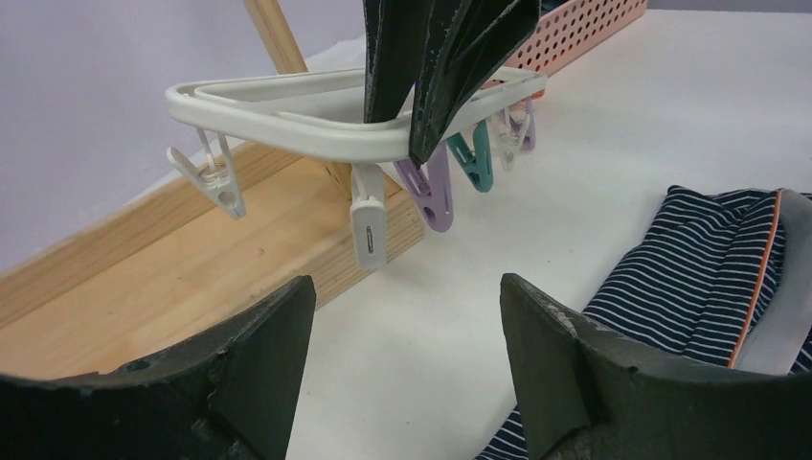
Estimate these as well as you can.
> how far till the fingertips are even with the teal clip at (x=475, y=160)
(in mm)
Around 128 mm to go.
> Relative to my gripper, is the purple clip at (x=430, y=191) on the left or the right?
Pretty sure it's right.
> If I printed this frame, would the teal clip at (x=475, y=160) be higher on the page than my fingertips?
Yes.
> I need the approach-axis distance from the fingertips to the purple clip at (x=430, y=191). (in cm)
That'd be 9.0 cm.
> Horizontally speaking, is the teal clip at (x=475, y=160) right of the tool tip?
Yes.
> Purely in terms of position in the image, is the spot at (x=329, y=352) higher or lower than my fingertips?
The spot at (x=329, y=352) is lower in the image.
